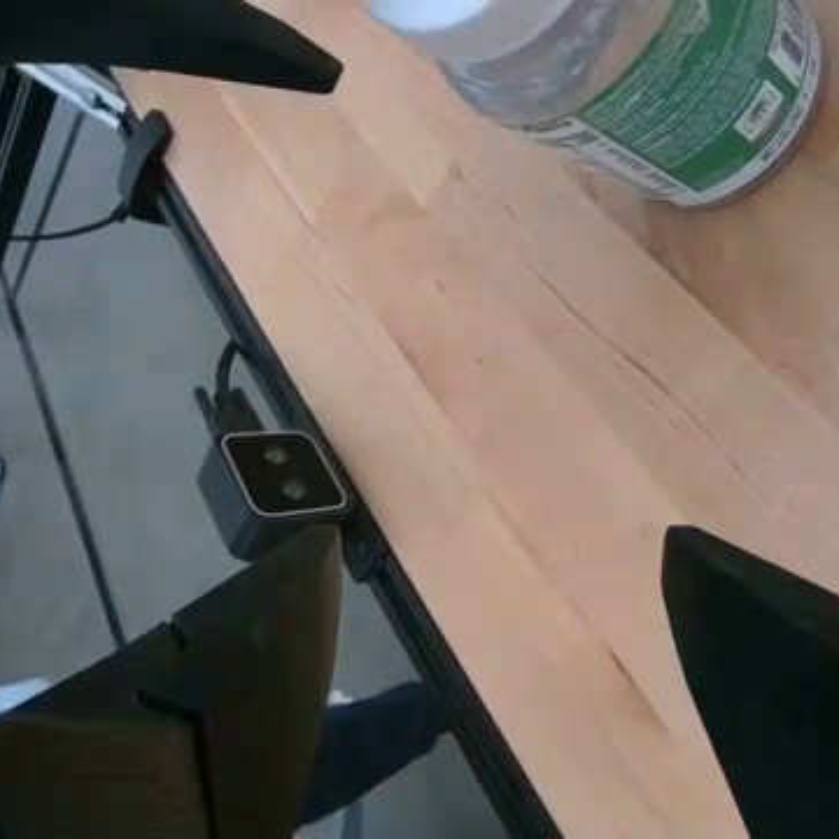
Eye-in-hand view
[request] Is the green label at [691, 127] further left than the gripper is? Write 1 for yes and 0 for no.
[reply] 0
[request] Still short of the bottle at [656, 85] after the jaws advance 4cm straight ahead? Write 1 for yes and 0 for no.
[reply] 1
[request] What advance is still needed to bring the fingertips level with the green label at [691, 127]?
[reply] Roughly 3.3in
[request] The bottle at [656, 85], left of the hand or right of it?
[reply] Right
